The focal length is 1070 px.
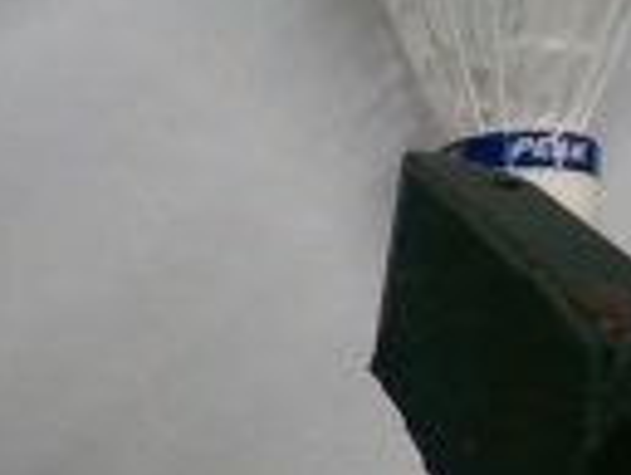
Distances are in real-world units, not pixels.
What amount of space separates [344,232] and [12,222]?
58 mm

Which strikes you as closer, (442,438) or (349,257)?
(442,438)

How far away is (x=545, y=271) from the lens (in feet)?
0.301

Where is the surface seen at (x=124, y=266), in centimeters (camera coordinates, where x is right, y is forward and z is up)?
(-3.2, 17.4, -0.5)

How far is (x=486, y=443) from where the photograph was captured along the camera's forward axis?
98 mm

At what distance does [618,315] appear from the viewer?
0.281ft

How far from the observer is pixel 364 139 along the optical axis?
7.93 inches

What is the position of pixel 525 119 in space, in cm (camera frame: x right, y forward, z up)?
(3.1, 17.9, 1.8)

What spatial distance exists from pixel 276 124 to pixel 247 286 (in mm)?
33

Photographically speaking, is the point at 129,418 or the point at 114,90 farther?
the point at 114,90

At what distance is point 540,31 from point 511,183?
75 mm

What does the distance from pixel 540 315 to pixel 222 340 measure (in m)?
0.091

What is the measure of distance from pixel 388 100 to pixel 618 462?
12.9 centimetres

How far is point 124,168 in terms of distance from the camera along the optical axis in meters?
0.182

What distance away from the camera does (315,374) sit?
177mm

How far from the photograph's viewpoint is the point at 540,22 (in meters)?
0.178

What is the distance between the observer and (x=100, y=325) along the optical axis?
168 millimetres

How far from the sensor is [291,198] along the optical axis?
191 millimetres

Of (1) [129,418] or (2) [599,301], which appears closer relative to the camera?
(2) [599,301]

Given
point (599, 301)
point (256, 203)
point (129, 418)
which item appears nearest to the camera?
point (599, 301)

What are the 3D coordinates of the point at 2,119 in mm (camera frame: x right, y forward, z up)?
(-54, 179, 21)

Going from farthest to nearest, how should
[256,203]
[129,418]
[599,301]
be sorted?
[256,203] > [129,418] > [599,301]

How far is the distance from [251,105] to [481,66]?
0.134 ft
